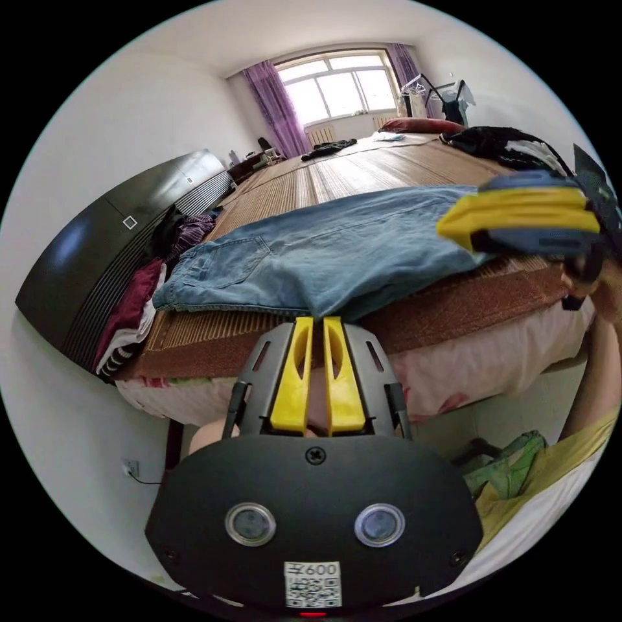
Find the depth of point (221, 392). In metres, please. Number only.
0.345

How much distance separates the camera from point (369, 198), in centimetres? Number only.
50.7

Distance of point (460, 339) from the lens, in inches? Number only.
9.1

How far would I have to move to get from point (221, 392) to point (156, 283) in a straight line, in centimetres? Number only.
69.1

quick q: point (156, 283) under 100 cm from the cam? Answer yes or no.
Yes.

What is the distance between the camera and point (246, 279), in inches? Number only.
17.8

